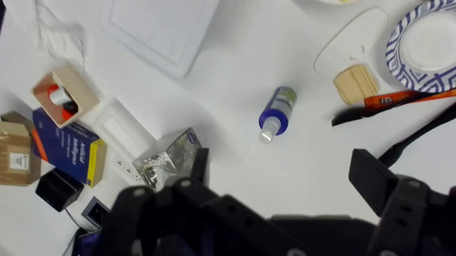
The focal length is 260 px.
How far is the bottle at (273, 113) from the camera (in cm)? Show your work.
Actual span ≈ 4.7 cm
Opposite edges: (265, 108), (288, 122)
Span in the image = √((288 - 265)² + (122 - 108)²) = 27 px
Distance = focal length · actual span / span in the image = 260 · 4.7 / 27 = 45.3 cm
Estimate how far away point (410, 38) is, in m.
0.45
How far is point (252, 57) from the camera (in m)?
0.55
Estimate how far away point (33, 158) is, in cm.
87.8
